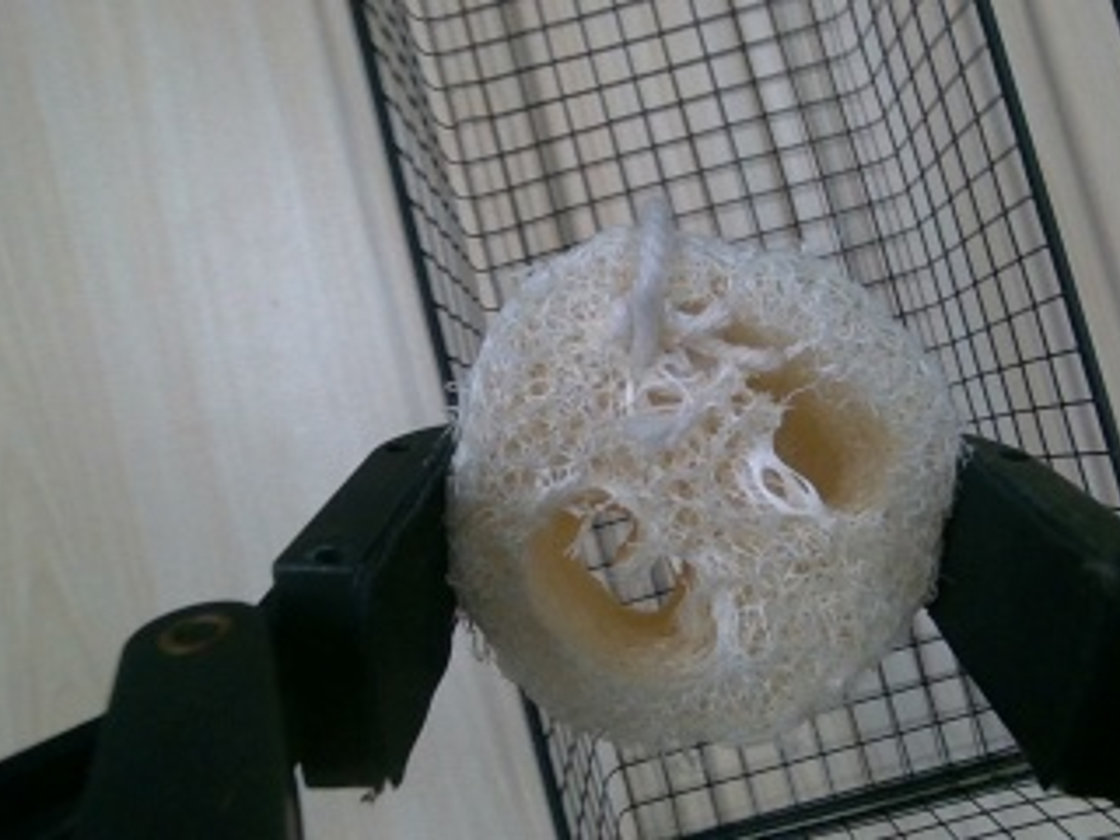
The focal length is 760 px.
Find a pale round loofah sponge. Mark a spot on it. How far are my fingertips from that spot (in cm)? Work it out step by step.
Where the fingertips would meet: at (678, 464), depth ≈ 11.2 cm
Pale round loofah sponge: at (715, 414), depth ≈ 8.2 cm
Ahead = object depth - fingertip depth = 8.2 - 11.2 = -3.0 cm
Right of the fingertips ≈ 0.2 cm
Down from the fingertips ≈ -0.7 cm
Distance = sqrt(ahead^2 + right^2 + down^2) = sqrt((-3.0)^2 + 0.2^2 + (-0.7)^2) = 3.1 cm
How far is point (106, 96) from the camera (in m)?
0.265
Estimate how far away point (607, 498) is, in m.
0.085
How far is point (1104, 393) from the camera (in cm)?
17.7
